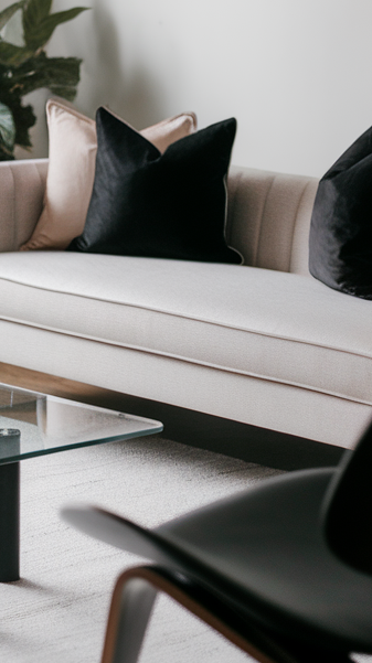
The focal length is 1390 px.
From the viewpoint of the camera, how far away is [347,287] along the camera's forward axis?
3714mm

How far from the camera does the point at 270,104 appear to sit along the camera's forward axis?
4625 mm

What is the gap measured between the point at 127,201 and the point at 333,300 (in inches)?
32.3

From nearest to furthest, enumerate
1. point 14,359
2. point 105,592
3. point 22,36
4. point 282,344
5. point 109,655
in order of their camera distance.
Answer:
point 109,655 → point 105,592 → point 282,344 → point 14,359 → point 22,36

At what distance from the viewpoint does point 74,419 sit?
2.80 meters

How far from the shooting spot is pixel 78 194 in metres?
4.30

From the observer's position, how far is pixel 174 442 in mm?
3924

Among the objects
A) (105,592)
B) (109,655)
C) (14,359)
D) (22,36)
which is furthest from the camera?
(22,36)

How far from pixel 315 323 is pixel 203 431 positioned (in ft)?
2.64

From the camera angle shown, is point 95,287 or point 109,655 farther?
point 95,287

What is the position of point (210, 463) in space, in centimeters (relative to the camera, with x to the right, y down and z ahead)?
(6, 35, 373)

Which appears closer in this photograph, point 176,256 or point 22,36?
point 176,256

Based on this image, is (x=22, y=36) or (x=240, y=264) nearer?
(x=240, y=264)

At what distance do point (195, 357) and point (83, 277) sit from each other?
1.58 feet

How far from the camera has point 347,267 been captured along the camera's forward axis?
12.1 feet

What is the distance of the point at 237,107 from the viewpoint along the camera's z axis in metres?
4.72

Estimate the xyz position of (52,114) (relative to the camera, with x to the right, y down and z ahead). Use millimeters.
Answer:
(-437, -713, 4512)

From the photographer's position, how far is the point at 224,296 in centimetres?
362

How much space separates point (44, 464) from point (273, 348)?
705 mm

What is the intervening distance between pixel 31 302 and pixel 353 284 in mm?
910

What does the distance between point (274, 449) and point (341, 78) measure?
4.13 ft

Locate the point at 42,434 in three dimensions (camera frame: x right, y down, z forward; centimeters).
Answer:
(-28, 20, 270)

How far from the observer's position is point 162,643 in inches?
102
